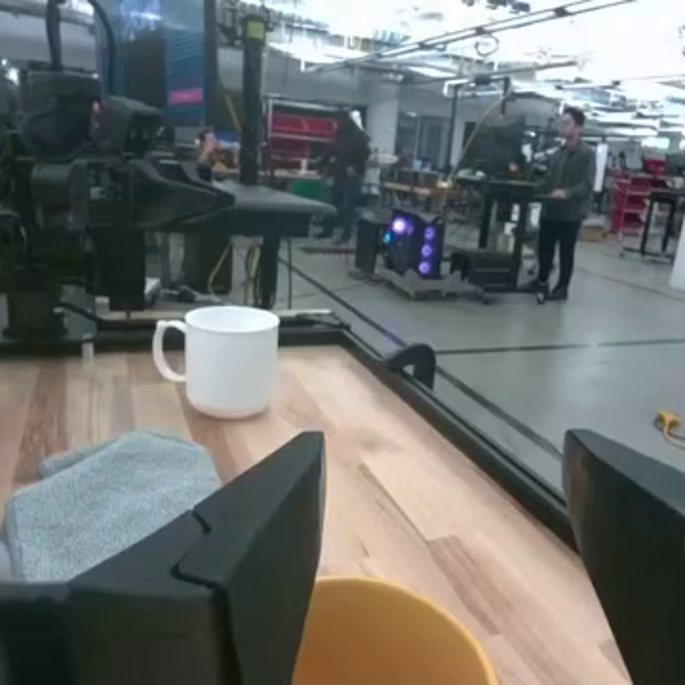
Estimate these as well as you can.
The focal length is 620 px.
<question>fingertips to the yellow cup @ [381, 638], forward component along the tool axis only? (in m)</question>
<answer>0.070 m</answer>
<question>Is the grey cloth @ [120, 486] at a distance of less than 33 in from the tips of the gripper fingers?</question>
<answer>yes</answer>
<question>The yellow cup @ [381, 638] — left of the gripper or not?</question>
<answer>yes</answer>
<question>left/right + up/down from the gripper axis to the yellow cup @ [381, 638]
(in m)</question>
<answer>left by 0.012 m, down by 0.117 m</answer>
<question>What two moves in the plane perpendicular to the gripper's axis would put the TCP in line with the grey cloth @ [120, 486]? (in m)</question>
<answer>left by 0.183 m, down by 0.171 m</answer>
